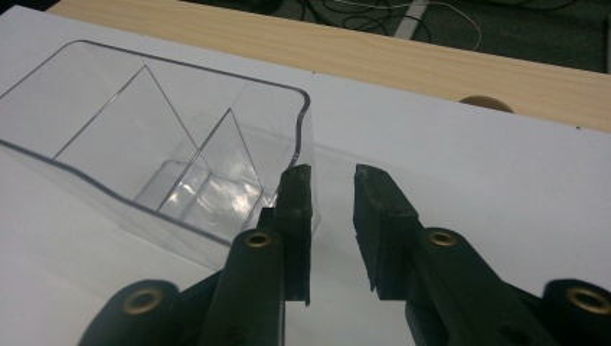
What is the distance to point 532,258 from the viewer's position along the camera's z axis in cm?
17.6

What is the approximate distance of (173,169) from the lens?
230mm

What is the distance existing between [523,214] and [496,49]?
136.7 cm

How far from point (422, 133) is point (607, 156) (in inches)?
4.62

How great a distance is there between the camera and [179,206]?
214 mm

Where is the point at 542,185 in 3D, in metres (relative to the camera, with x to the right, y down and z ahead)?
(0.153, 0.008, 0.200)

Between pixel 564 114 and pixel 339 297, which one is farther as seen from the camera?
pixel 564 114

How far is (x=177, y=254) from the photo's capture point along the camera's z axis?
0.193 m

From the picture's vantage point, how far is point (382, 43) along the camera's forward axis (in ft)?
1.080

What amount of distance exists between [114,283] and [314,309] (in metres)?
0.122

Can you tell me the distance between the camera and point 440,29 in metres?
1.376

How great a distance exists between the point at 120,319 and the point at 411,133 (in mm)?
216

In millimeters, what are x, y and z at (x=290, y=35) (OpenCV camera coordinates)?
(-16, -154, 351)

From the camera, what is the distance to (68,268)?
7.72 inches

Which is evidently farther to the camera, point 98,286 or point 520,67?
point 520,67

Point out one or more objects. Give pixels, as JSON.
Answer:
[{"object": "organiser", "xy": [144, 144]}]

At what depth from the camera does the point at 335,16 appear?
4.920 ft

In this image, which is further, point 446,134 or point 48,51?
point 48,51
